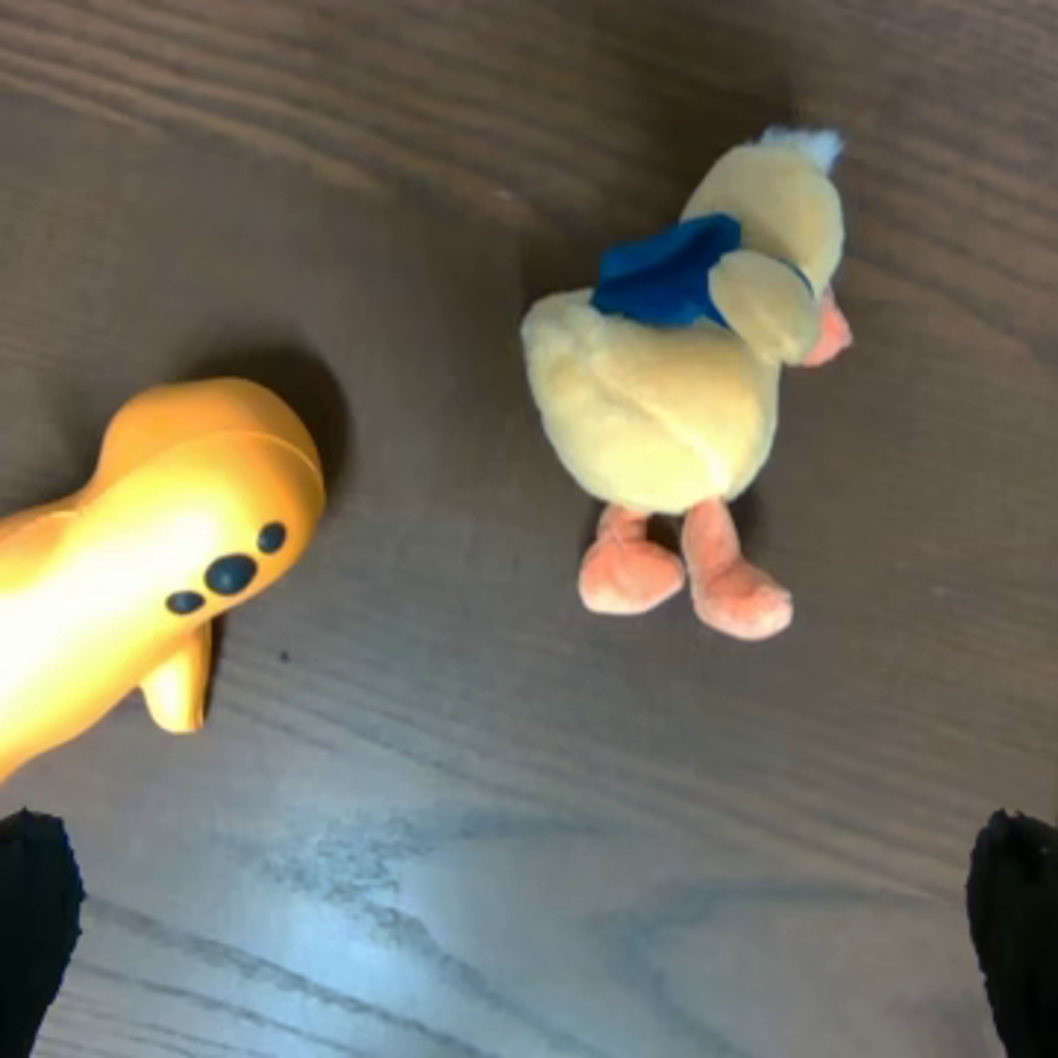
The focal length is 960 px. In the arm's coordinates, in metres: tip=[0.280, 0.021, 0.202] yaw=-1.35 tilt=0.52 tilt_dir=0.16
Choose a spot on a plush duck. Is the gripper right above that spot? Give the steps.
Plush duck: at (659, 351)
Where the gripper would land: (486, 678)
Offset right in the image ≈ 0.044 m
Offset up in the image ≈ 0.092 m
Image right, in the arm's axes = (cos(yaw), sin(yaw)) = (cos(-1.35), sin(-1.35)) = (0.219, -0.976)
Image up, in the arm's axes = (-sin(yaw), cos(yaw)) = (0.976, 0.219)
Move = offset right * image right + offset up * image up = 0.044 * (0.219, -0.976) + 0.092 * (0.976, 0.219) = (0.099, -0.023) m
Target = tip + move = (0.280, 0.021) + (0.099, -0.023) = (0.379, -0.002) m
Distance to move = sqrt(0.099^2 + (-0.023)^2) = 0.102 m
Lined up (within 0.02 m)? 0.102 >= 0.02, so no
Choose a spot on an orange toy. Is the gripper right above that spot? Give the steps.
Orange toy: at (51, 615)
Where the gripper would land: (486, 678)
Offset right in the image ≈ -0.112 m
Offset up in the image ≈ 0.021 m
Image right, in the arm's axes = (cos(yaw), sin(yaw)) = (cos(-1.35), sin(-1.35)) = (0.219, -0.976)
Image up, in the arm's axes = (-sin(yaw), cos(yaw)) = (0.976, 0.219)
Move = offset right * image right + offset up * image up = -0.112 * (0.219, -0.976) + 0.021 * (0.976, 0.219) = (-0.004, 0.114) m
Target = tip + move = (0.280, 0.021) + (-0.004, 0.114) = (0.276, 0.135) m
Distance to move = sqrt((-0.004)^2 + 0.114^2) = 0.114 m
Lined up (within 0.02 m)? 0.114 >= 0.02, so no
